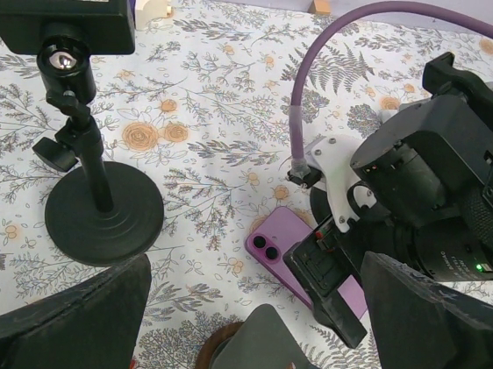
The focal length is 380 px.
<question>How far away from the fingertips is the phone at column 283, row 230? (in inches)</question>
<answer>10.9 inches</answer>
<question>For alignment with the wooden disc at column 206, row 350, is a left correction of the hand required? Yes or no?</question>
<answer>yes</answer>
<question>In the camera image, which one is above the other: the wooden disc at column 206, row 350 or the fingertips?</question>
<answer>the fingertips</answer>
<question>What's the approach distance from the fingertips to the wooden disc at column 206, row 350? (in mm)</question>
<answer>47 millimeters</answer>
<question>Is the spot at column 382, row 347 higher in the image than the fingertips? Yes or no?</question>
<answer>no</answer>
